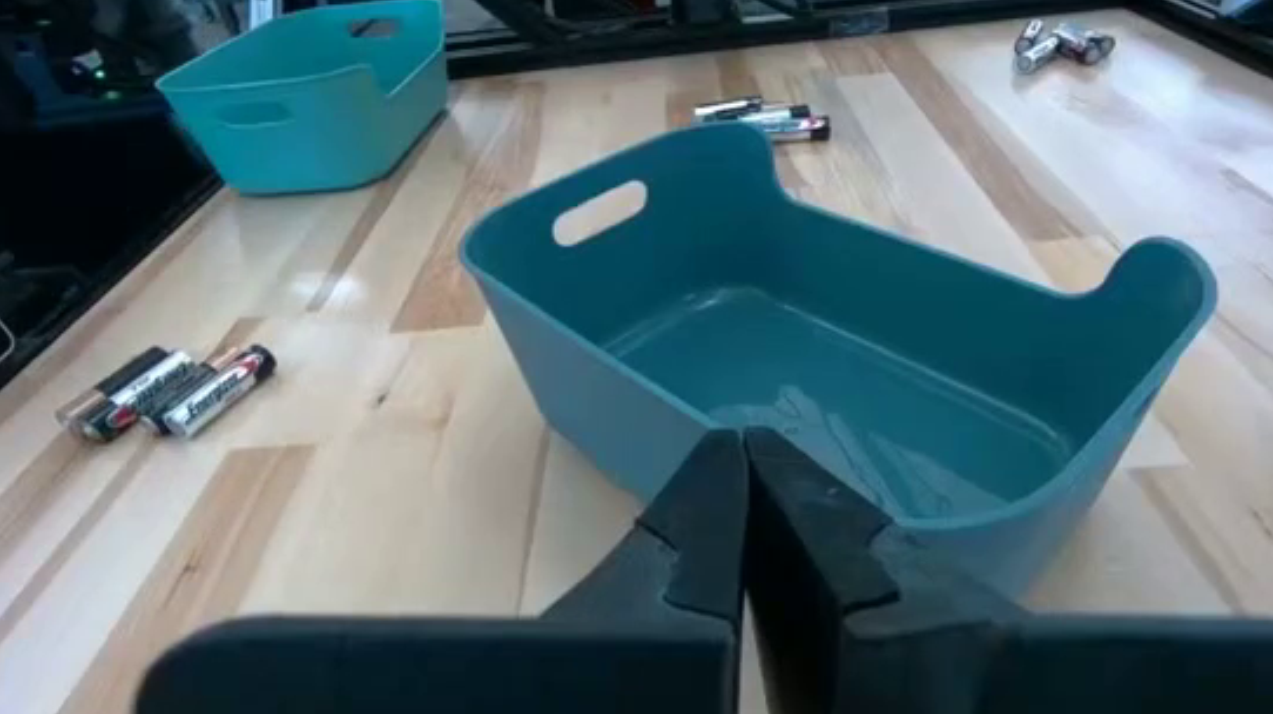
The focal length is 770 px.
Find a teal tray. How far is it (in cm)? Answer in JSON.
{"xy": [306, 104], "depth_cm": 46.8}
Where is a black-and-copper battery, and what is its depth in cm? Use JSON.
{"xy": [217, 395], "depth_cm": 32.3}
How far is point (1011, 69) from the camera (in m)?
0.56
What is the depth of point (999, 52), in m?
0.60
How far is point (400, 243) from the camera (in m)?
0.44
